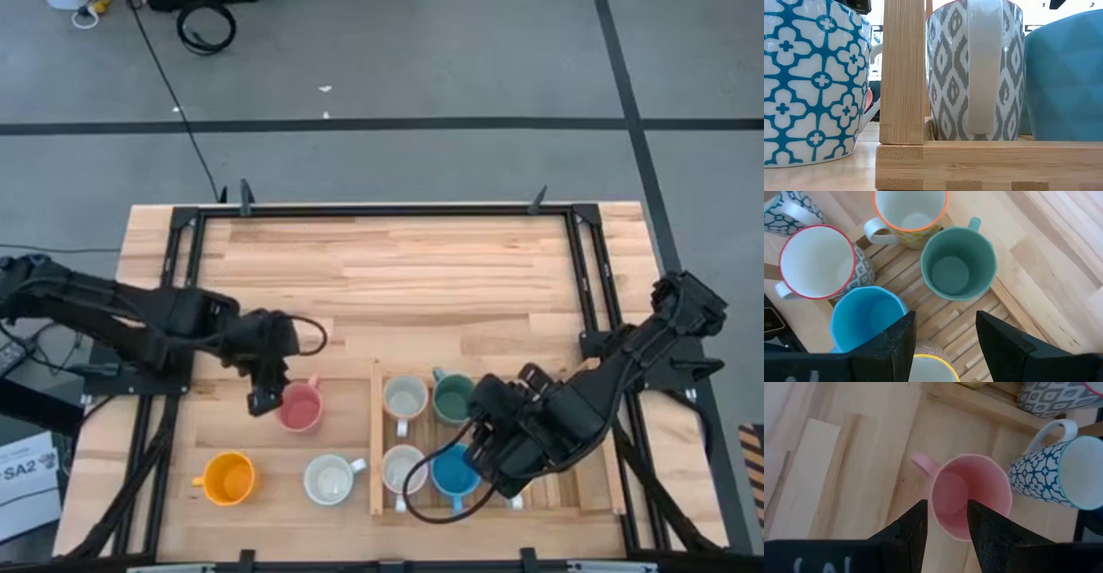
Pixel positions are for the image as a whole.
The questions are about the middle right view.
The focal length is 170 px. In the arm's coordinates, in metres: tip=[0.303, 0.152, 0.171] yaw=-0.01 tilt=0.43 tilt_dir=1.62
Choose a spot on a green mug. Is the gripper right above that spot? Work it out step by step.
Green mug: pixel (957, 262)
Spot straight below the gripper: (941, 306)
Error right in the image ~ 0.026 m
Error up in the image ~ 0.073 m
Image right, in the arm's axes = (cos(yaw), sin(yaw)) = (cos(-0.01), sin(-0.01)) = (1.000, -0.010)
Image up, in the arm's axes = (-sin(yaw), cos(yaw)) = (0.010, 1.000)
Move = error right * image right + error up * image up = 0.026 * (1.000, -0.010) + 0.073 * (0.010, 1.000) = (0.027, 0.073) m
Target = tip + move = (0.303, 0.152) + (0.027, 0.073) = (0.330, 0.225) m
Length of the move = sqrt(0.027**2 + 0.073**2) = 0.078 m
Lined up (within 0.02 m)? 0.078 >= 0.02, so no
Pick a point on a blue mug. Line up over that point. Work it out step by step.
Blue mug: pixel (865, 318)
Spot straight below the gripper: (941, 306)
Error right in the image ~ -0.120 m
Error up in the image ~ -0.019 m
Image right, in the arm's axes = (cos(yaw), sin(yaw)) = (cos(-0.01), sin(-0.01)) = (1.000, -0.010)
Image up, in the arm's axes = (-sin(yaw), cos(yaw)) = (0.010, 1.000)
Move = error right * image right + error up * image up = -0.120 * (1.000, -0.010) + (-0.019) * (0.010, 1.000) = (-0.120, -0.018) m
Target = tip + move = (0.303, 0.152) + (-0.120, -0.018) = (0.183, 0.134) m
Length of the move = sqrt((-0.120)**2 + (-0.018)**2) = 0.121 m
Lined up before the move (within 0.02 m)? 0.121 >= 0.02, so no
